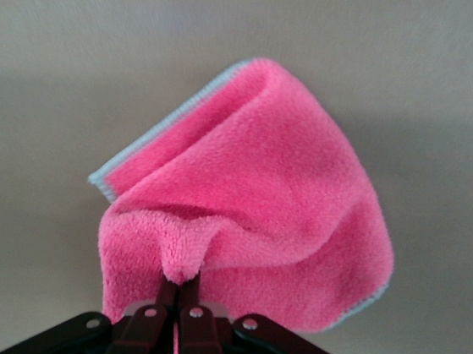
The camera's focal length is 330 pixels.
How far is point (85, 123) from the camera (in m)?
0.176
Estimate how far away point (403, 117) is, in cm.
16.6
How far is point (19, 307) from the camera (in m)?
0.216
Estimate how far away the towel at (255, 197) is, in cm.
16.1
